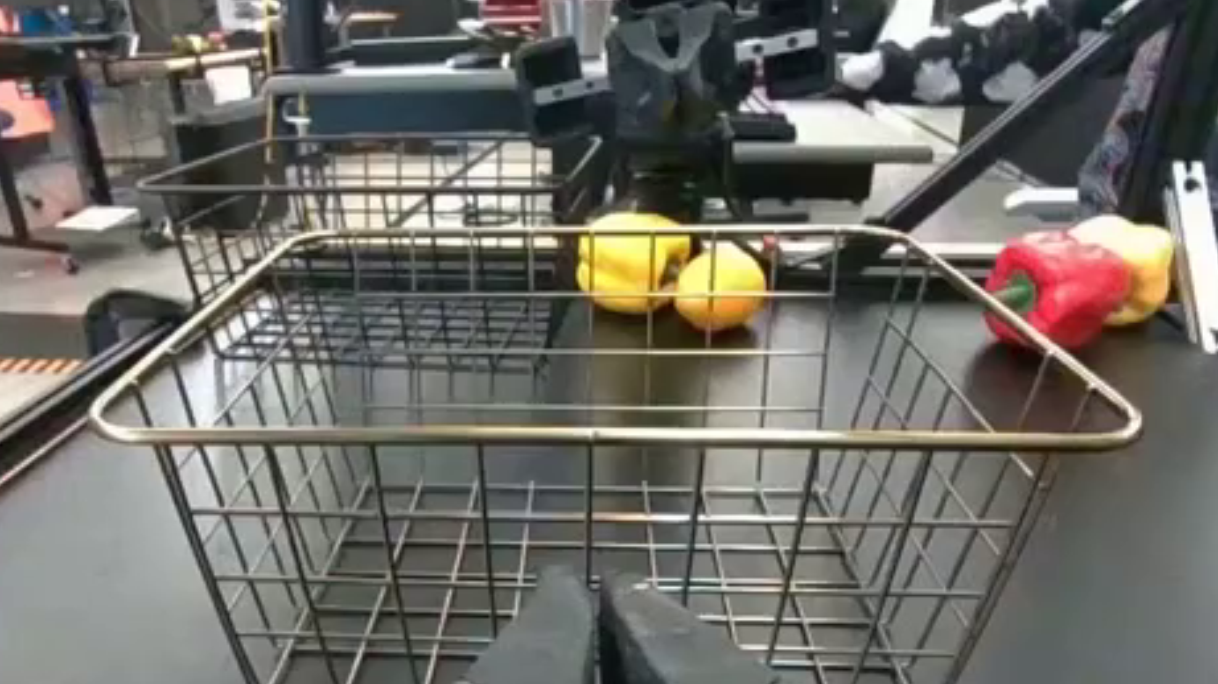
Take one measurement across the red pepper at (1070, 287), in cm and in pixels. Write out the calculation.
Physical size ≈ 8.1 cm
Edges: (1010, 244), (1108, 315)
Size in the image = sqrt((1108 - 1010)^2 + (315 - 244)^2) = 121 px
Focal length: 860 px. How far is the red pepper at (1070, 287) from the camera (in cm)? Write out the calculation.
Distance = focal length * physical size / size in the image = 860 * 8.1 / 121 = 57.6 cm
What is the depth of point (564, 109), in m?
0.54
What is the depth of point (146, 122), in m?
5.06
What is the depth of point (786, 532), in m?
0.39
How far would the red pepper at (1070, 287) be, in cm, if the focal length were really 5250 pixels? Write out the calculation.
Distance = focal length * physical size / size in the image = 5250 * 8.1 / 121 = 351.4 cm
